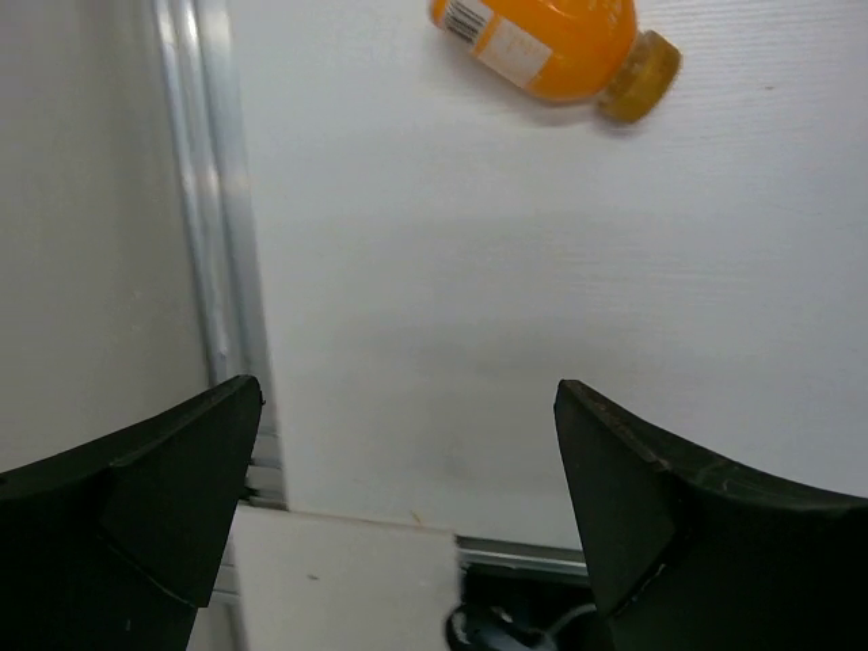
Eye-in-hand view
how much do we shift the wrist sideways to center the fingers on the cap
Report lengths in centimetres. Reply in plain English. About 10.6 centimeters right.
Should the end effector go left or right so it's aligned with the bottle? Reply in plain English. Going by the photo, right.
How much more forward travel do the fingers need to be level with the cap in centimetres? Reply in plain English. 16.5 centimeters more.
